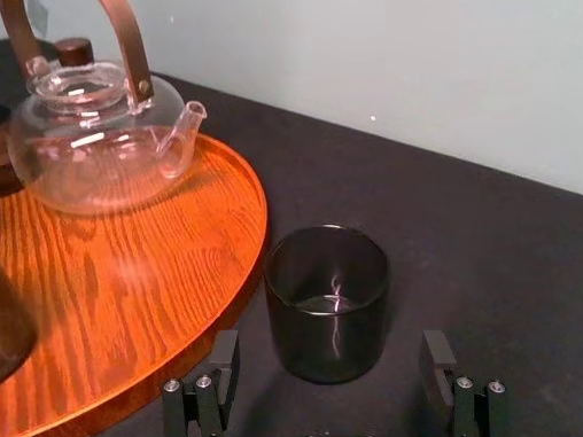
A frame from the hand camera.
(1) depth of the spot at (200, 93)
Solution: Approximately 57.5 centimeters
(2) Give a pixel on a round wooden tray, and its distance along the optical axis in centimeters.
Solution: (117, 281), 30.8 centimeters
